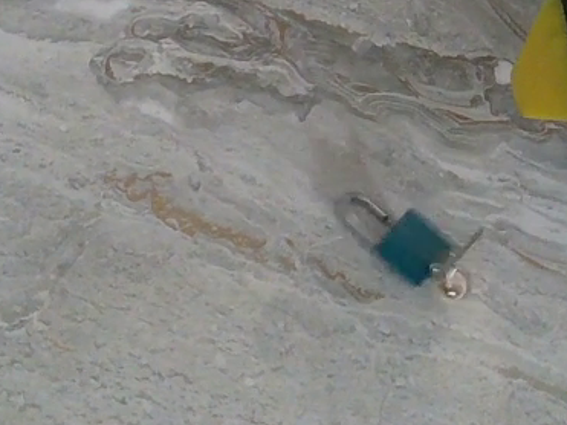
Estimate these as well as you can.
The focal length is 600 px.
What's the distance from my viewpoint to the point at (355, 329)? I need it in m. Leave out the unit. 0.244
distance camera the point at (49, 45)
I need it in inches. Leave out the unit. 10.0
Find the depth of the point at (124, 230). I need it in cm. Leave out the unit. 23.2
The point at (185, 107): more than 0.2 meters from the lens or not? yep
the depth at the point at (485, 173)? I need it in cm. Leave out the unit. 29.6
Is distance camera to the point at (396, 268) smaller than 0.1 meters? nope
